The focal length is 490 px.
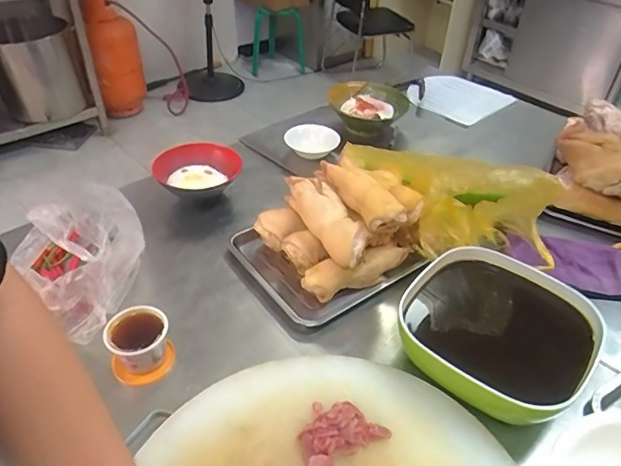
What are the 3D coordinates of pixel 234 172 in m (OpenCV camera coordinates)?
(-0.157, -0.126, 1.016)

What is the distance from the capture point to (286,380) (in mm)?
645

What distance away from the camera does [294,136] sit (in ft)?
3.901

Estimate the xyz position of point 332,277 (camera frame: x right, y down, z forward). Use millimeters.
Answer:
(36, 71, 773)

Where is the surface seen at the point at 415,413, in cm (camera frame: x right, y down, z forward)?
(13.4, 22.8, 60.8)

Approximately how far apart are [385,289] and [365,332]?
10.2 cm

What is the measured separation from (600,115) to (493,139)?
253 millimetres

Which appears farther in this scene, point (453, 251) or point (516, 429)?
point (453, 251)

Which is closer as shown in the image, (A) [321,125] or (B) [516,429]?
(B) [516,429]

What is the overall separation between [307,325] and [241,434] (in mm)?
212

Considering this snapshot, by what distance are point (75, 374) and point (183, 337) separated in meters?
0.353

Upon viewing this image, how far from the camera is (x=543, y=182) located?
68.0 centimetres

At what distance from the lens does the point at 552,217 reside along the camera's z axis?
0.995 meters

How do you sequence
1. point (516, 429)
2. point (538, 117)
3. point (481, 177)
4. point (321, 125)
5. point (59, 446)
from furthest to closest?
point (538, 117)
point (321, 125)
point (481, 177)
point (516, 429)
point (59, 446)

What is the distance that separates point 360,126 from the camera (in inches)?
49.27

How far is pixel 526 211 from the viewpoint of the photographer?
75.5cm

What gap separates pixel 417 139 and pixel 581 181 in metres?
0.450

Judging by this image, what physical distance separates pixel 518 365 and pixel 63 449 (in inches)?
21.37

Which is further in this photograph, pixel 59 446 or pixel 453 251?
pixel 453 251

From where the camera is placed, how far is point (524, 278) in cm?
75.7

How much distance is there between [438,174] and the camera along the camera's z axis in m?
0.779

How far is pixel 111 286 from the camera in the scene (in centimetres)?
73.0

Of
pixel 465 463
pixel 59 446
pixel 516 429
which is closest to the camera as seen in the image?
pixel 59 446
